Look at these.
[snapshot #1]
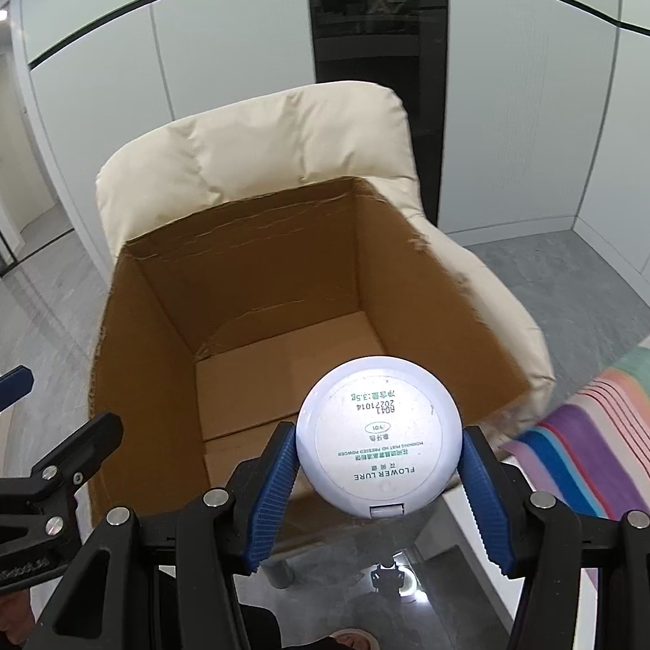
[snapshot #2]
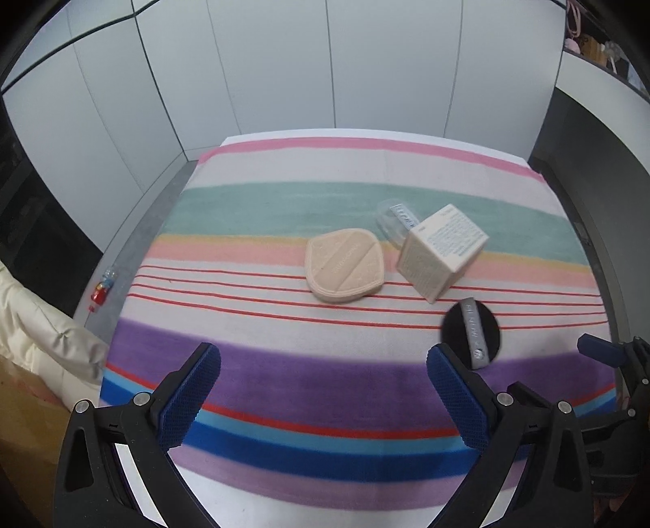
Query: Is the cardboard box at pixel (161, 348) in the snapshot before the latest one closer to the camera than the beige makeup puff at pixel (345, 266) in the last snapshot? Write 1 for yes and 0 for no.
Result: 0
